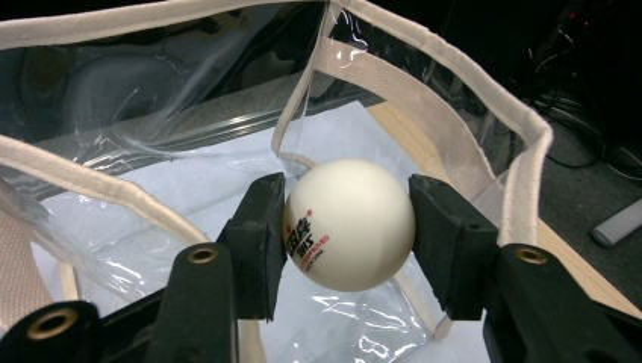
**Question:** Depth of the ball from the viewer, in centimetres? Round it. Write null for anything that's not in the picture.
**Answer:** 8

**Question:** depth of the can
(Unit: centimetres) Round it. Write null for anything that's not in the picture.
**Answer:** null

